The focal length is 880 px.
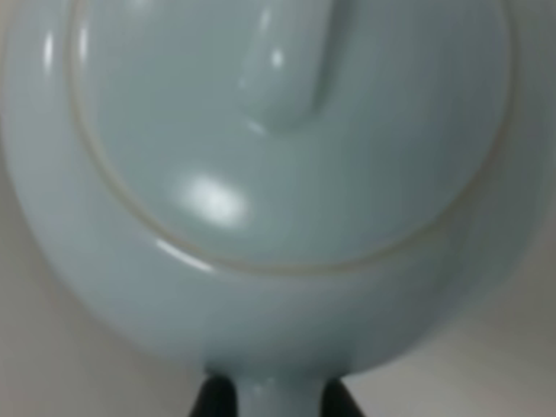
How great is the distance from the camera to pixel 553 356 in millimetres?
273

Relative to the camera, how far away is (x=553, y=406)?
0.931 feet

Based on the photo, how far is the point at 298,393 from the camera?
0.348ft

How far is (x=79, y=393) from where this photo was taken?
36.0cm

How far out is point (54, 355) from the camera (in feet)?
1.207

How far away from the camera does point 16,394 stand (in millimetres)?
357

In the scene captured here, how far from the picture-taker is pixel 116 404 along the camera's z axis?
14.16 inches

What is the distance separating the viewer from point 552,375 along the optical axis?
0.278 m
